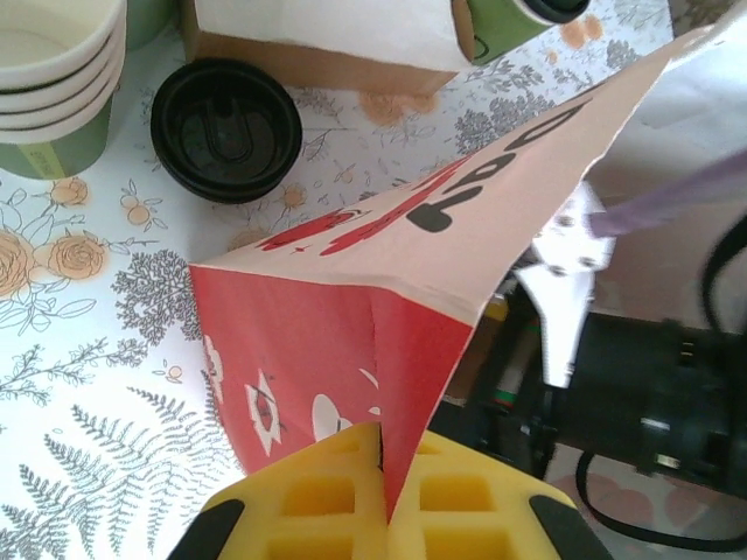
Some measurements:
If arms enter from the left and right edges of the photo and the nearer arm always does the grasp, should the right arm take the round black lid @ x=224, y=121? no
If you stood in front of the camera facing into its lens, which hand would be on the side of the round black lid: left or right? right
